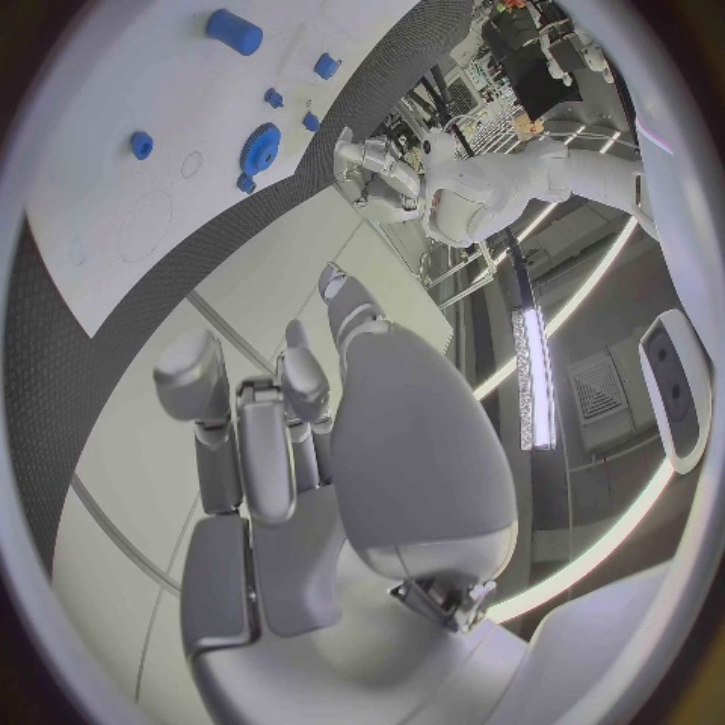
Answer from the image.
(1) Let me know the depth of pixel (256, 172). Answer in a sentence.
Solution: I'd estimate 211 millimetres.
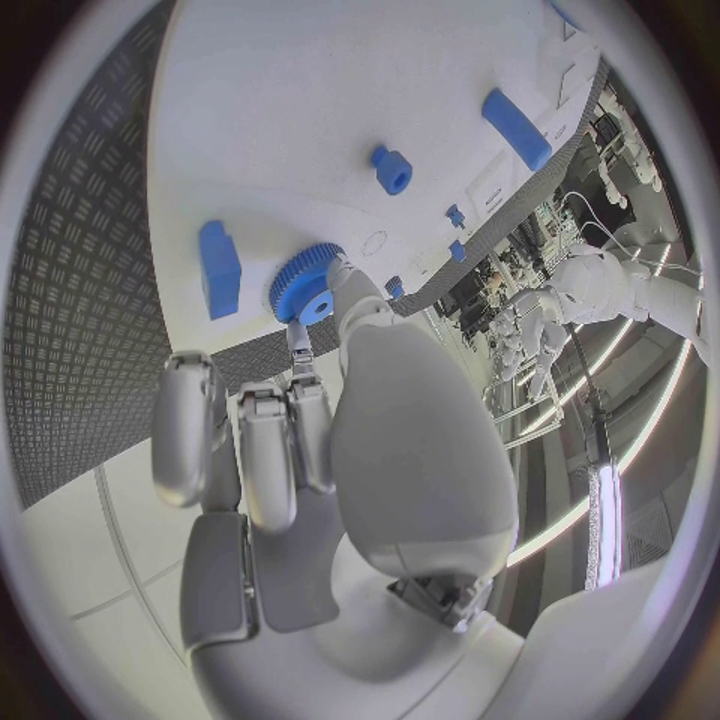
(2) Let me know the depth of the gear @ (306, 284). Answer in a sentence.
Solution: I'd estimate 120 millimetres.
